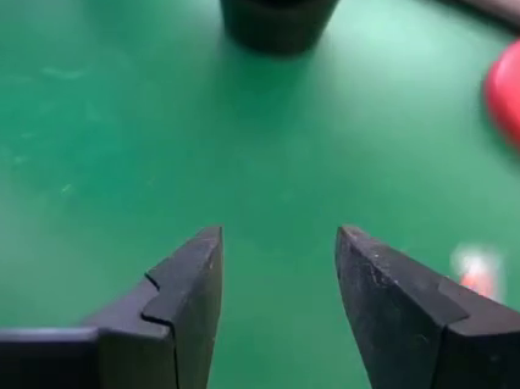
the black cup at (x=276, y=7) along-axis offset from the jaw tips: 10 in.
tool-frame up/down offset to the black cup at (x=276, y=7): Up 3 in.
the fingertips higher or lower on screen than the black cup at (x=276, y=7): Lower.
